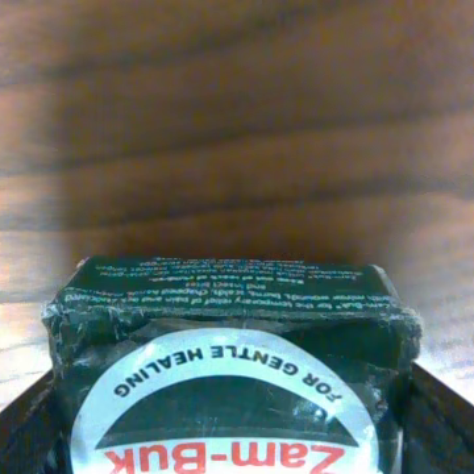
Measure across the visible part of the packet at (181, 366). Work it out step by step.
True span ≈ 6.0 cm
Opposite edges: (55, 364), (409, 370)
Apparent span = sqrt((409 - 55)^2 + (370 - 364)^2) = 354 px
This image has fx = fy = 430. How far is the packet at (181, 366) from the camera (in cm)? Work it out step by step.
Depth = focal length * true span / apparent span = 430 * 6.0 / 354 = 7.3 cm
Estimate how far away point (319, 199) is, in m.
0.10
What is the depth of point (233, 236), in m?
0.10
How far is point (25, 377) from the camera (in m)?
0.11
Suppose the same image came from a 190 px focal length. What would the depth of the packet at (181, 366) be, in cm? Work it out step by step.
Depth = focal length * true span / apparent span = 190 * 6.0 / 354 = 3.2 cm
